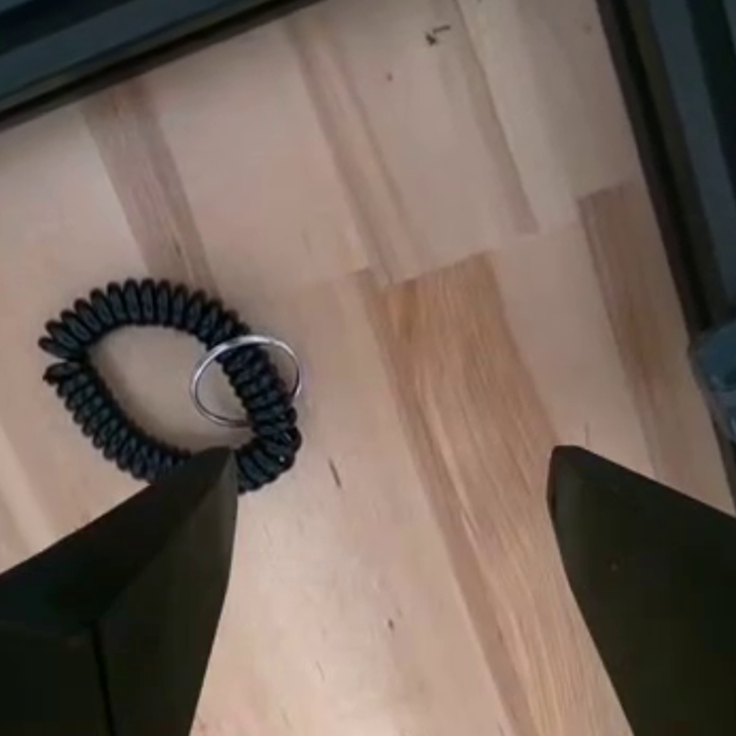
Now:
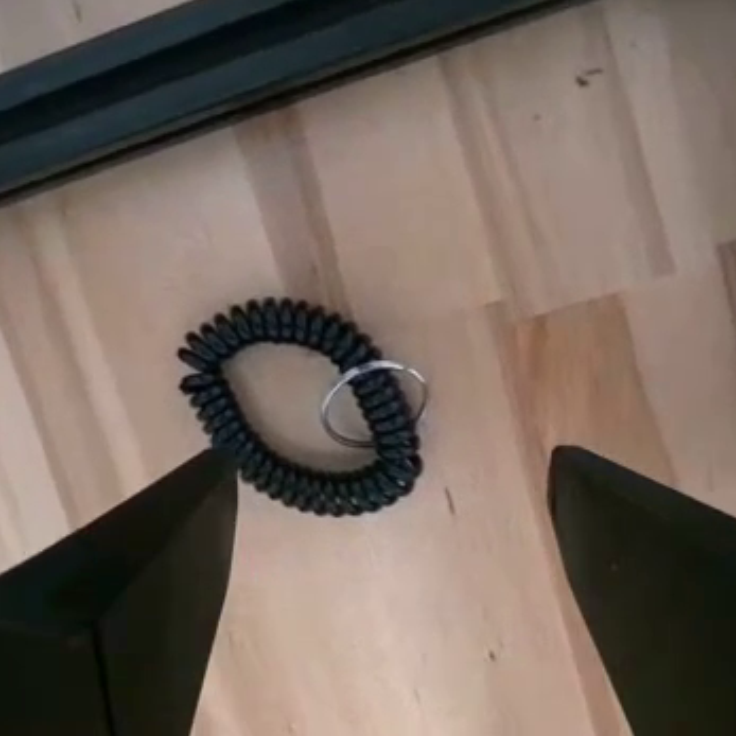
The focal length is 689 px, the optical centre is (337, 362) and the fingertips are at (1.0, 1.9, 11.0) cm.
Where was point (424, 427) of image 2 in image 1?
[301, 400]
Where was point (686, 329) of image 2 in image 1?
[553, 285]
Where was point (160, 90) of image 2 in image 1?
out of view
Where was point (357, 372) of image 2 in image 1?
[224, 348]
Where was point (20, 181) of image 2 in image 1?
out of view
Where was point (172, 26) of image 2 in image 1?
out of view
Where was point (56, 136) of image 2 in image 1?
out of view
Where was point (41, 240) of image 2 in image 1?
out of view
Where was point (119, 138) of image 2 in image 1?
out of view
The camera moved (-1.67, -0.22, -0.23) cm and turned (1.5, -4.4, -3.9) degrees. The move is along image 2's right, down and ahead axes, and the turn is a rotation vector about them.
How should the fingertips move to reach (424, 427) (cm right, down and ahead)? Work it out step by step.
Same point in image 1: (301, 400)
Lens distortion: small
Without the rotation = (301, 400) rotated by (-1.5, 4.4, 3.9) degrees = (351, 417)
Parallax in x = 351 - 424 = -73 px
Pixels from centre = 351 - 337 = 14 px
Depth = (focal length * move right - pixels from centre * move ahead) / parallax = (689 * (-1.67) - 14 * (-0.23)) / (-73) = (-1150.63 - (-3.22)) / (-73) = -1147.41 / (-73) = 15.7 cm
Right of the camera = (x - centre x) * depth / focal length = (424 - 337) * 15.7 / 689 = 2.0 cm
Down from the camera = (y - centre y) * depth / focal length = (427 - 362) * 15.7 / 689 = 1.5 cm
Offset = (right, down, depth) - fingertips = (2.0, 1.5, 15.7) - (1.0, 1.9, 11.0) = (1.0, -0.4, 4.7) cm
Between the fingers? no
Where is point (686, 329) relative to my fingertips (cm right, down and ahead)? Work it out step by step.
Same point in image 1: (553, 285)
Lens distortion: small
Without the rotation = (553, 285) rotated by (-1.5, 4.4, 3.9) degrees = (616, 318)
Parallax in x = 616 - 686 = -70 px
Pixels from centre = 616 - 337 = 279 px
Depth = (focal length * move right - pixels from centre * move ahead) / parallax = (689 * (-1.67) - 279 * (-0.23)) / (-70) = (-1150.63 - (-64.17)) / (-70) = -1086.46 / (-70) = 15.5 cm
Right of the camera = (x - centre x) * depth / focal length = (686 - 337) * 15.5 / 689 = 7.9 cm
Down from the camera = (y - centre y) * depth / focal length = (329 - 362) * 15.5 / 689 = -0.7 cm
Offset = (right, down, depth) - fingertips = (7.9, -0.7, 15.5) - (1.0, 1.9, 11.0) = (6.9, -2.6, 4.5) cm
Between the fingers? no
